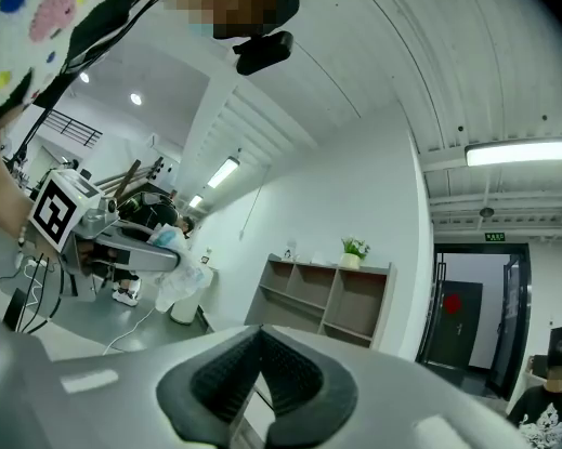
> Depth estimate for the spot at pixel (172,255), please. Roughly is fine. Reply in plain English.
In camera coordinates, the spot at pixel (172,255) has a depth of 16 cm.
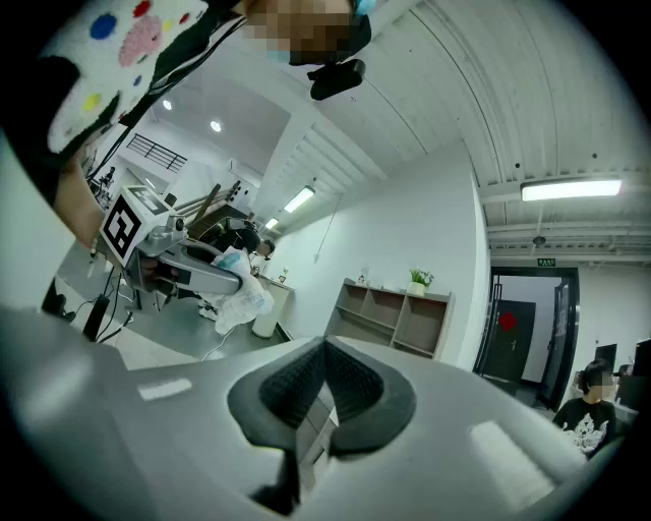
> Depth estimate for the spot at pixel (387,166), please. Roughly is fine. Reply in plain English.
In camera coordinates, the spot at pixel (387,166) has a depth of 168 cm.
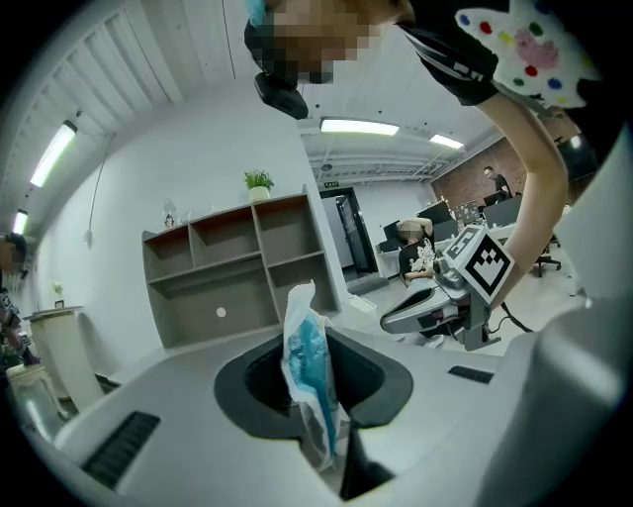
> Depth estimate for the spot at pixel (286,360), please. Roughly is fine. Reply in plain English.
In camera coordinates, the spot at pixel (286,360) has a depth of 8 cm.
